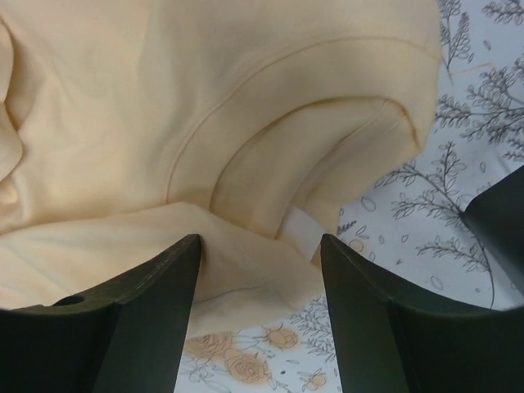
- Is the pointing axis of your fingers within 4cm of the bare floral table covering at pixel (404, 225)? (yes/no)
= no
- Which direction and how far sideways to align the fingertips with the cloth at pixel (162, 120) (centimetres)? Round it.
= 5 left
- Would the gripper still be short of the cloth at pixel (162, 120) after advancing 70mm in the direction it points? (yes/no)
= no
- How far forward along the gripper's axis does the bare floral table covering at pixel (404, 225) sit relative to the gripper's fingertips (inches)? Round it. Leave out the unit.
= 1
